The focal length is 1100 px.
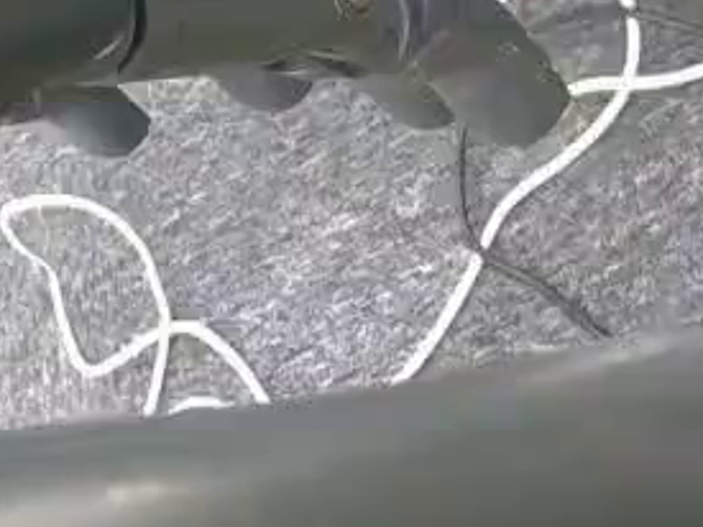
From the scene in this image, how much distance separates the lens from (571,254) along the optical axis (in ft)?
2.127

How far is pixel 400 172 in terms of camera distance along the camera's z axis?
73.3 cm

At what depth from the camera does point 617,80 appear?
2.152 ft

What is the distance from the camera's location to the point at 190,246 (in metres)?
0.819

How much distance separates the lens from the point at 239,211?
31.58 inches

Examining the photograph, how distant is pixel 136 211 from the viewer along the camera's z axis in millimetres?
861

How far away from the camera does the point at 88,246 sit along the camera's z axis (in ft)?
2.888
